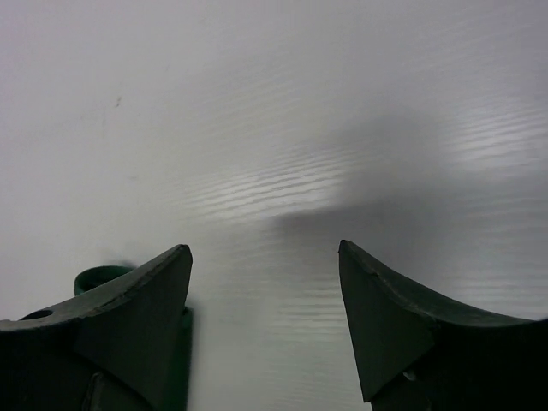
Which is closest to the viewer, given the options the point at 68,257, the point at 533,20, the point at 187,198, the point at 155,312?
the point at 155,312

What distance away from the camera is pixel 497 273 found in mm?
148

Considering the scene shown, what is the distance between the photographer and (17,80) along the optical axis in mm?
256

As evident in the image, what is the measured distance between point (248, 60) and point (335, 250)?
11.1 centimetres

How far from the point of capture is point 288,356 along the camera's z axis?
0.638 feet

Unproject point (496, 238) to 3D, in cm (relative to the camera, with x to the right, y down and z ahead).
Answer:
(9.6, 1.3, 14.7)

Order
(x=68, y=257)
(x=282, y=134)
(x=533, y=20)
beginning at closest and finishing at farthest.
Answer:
1. (x=533, y=20)
2. (x=282, y=134)
3. (x=68, y=257)

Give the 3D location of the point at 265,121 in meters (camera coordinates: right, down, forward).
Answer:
(-0.005, -0.046, 0.181)

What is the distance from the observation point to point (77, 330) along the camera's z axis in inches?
2.57

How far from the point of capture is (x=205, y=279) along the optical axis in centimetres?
21.1

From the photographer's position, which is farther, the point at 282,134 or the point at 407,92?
the point at 282,134

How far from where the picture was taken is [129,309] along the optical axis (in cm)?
8.8

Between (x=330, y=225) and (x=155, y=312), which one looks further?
(x=330, y=225)

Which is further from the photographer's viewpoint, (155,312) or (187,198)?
(187,198)

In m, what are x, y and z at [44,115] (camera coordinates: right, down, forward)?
(-0.172, -0.069, 0.249)

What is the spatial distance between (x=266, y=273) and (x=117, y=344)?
4.61 inches

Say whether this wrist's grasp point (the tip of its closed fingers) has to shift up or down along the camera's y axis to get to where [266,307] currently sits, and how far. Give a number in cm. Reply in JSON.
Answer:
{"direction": "down", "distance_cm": 3.9}

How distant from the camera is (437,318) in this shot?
0.219 feet

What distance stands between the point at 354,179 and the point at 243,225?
6.8 cm

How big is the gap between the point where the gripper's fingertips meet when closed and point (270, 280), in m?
0.049

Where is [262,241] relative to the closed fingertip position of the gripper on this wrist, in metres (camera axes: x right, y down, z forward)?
(-0.002, -0.001, 0.042)

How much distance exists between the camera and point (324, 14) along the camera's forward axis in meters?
0.162

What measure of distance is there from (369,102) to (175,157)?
0.118 m

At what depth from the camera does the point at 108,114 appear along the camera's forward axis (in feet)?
0.736

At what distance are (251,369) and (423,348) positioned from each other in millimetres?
164

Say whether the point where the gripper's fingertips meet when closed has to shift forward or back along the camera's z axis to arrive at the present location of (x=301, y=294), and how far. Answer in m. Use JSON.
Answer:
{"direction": "forward", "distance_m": 0.037}

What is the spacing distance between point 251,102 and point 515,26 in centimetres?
12.1
